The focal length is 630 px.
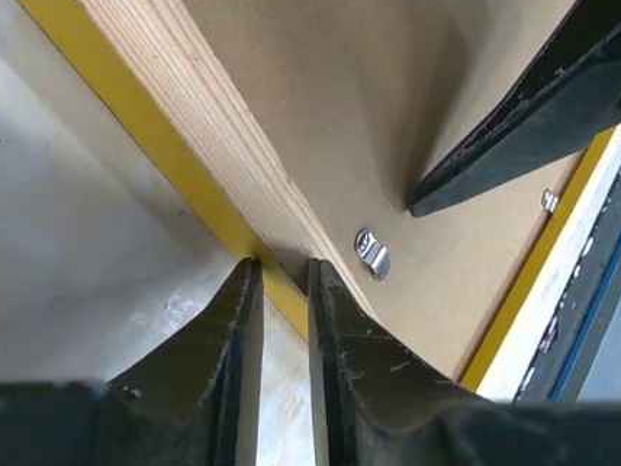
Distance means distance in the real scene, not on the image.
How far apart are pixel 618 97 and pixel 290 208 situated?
10.3 centimetres

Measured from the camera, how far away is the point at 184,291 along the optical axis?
0.483ft

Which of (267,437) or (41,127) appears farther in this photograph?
(267,437)

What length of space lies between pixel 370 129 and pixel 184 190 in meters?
0.060

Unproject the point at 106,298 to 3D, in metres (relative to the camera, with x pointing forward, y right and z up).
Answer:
(0.131, -0.043, -0.014)

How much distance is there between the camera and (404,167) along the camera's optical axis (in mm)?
189

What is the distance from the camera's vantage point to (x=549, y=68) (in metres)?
0.161

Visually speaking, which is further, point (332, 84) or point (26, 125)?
point (332, 84)

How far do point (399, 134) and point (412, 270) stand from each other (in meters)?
0.052

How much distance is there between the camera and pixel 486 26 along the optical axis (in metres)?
0.201

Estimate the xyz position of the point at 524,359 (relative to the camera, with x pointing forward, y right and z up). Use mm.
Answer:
(374, 124, -73)

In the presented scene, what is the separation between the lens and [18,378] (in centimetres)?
12.4

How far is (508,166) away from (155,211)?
108 mm

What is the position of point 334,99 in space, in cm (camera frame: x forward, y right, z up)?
(15.7, 0.6, 3.4)

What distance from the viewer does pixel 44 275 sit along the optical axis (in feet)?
0.387

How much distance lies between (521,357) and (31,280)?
0.314m

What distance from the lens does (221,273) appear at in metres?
0.155

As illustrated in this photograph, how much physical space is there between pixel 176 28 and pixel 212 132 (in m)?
0.024

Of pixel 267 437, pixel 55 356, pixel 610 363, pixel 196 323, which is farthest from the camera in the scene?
pixel 610 363

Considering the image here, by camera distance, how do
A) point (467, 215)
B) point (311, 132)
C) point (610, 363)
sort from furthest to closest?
point (610, 363) > point (467, 215) > point (311, 132)

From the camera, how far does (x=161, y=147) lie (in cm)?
12.6

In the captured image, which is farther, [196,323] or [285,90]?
[285,90]

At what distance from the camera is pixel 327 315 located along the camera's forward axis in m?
0.109
